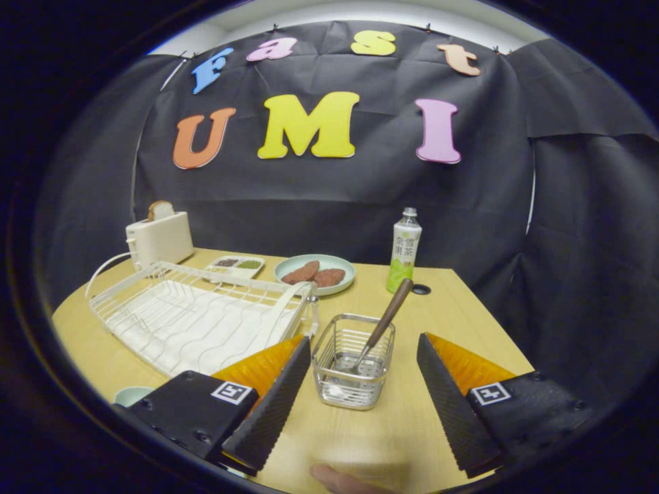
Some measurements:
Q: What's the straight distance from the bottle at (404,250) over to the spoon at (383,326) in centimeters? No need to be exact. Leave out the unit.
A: 26
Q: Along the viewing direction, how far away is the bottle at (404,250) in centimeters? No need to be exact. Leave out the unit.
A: 43
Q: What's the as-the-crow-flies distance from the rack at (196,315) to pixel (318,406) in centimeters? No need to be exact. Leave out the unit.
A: 27
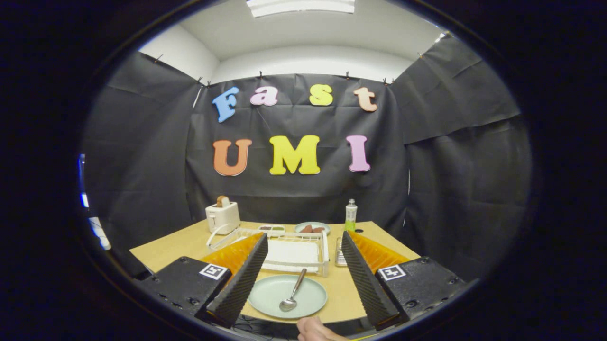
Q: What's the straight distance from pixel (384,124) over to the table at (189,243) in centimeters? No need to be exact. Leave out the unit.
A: 148
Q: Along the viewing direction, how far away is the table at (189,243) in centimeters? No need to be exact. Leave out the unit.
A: 43
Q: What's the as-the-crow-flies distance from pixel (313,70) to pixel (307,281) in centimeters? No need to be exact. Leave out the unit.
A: 157
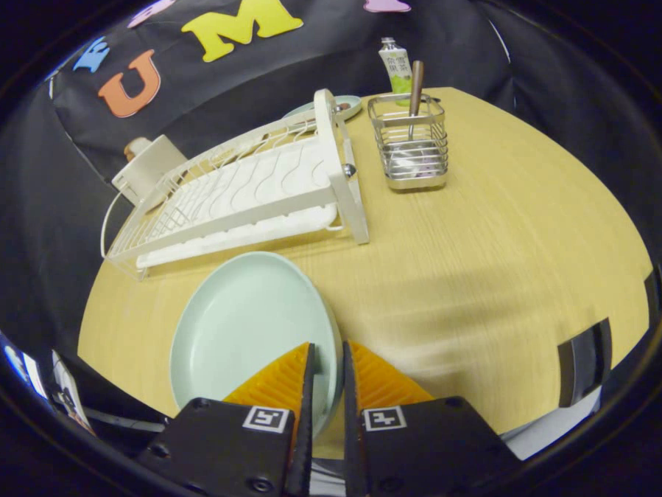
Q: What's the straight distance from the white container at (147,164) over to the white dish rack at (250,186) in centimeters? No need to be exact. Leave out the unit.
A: 35
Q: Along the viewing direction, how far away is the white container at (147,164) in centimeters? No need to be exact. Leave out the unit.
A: 40
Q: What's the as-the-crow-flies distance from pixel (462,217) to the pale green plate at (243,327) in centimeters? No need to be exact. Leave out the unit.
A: 22
